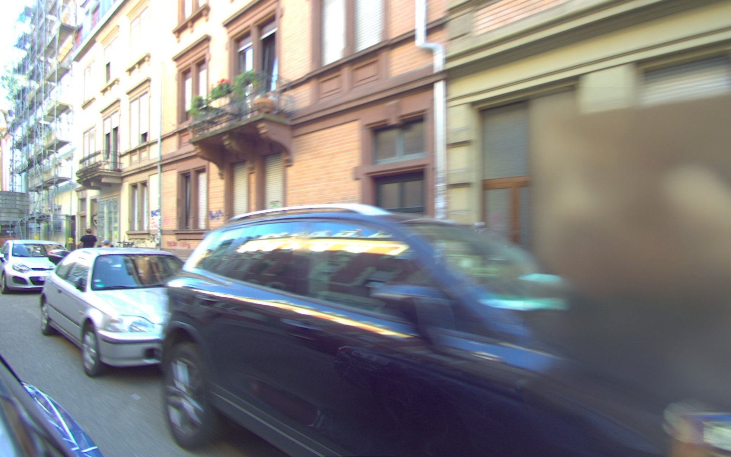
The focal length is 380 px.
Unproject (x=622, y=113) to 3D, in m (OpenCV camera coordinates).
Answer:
(3.30, -1.39, 4.78)

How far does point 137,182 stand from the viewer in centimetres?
1525

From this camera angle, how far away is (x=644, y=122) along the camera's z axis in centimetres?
475

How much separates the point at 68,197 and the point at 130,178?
33.8ft

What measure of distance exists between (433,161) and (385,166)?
102 cm

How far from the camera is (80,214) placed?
814 inches

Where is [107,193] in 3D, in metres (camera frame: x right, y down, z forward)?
(-11.80, -1.52, 17.78)

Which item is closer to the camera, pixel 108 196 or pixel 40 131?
pixel 108 196

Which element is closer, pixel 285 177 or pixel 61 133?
pixel 285 177

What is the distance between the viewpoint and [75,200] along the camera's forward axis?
21531 millimetres

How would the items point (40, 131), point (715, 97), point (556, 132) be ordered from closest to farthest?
1. point (715, 97)
2. point (556, 132)
3. point (40, 131)

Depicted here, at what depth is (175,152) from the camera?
12.9 meters

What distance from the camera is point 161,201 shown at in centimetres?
1383

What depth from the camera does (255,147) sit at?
9.95 metres

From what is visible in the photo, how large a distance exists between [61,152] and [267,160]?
21.8m

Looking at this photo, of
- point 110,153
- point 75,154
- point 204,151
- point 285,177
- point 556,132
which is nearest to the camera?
point 556,132

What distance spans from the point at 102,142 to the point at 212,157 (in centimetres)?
1139

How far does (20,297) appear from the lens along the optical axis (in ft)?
32.5

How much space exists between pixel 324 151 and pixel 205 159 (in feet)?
14.2

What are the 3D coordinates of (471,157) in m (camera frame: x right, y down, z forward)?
(1.80, -1.09, 6.10)

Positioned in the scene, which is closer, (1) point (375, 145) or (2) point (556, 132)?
(2) point (556, 132)

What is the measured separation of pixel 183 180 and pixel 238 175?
3383 millimetres

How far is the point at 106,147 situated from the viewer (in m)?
18.4
